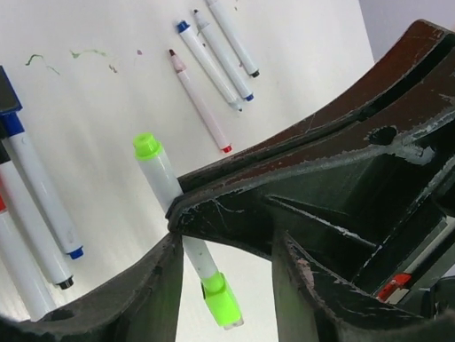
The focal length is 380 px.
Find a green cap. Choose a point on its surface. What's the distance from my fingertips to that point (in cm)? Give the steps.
Where the fingertips would meet: pixel (226, 238), depth ≈ 14.9 cm
Green cap: pixel (221, 300), depth ≈ 17.2 cm
Ahead = object depth − fingertip depth = 17.2 − 14.9 = 2.3 cm
Right of the fingertips ≈ -0.3 cm
Down from the fingertips ≈ 3.1 cm
Straight-line distance = √(ahead² + right² + down²) = √(2.3² + (-0.3)² + 3.1²) = 3.9 cm
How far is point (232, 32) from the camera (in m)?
0.324
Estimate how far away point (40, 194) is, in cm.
20.0
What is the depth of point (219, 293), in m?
0.170
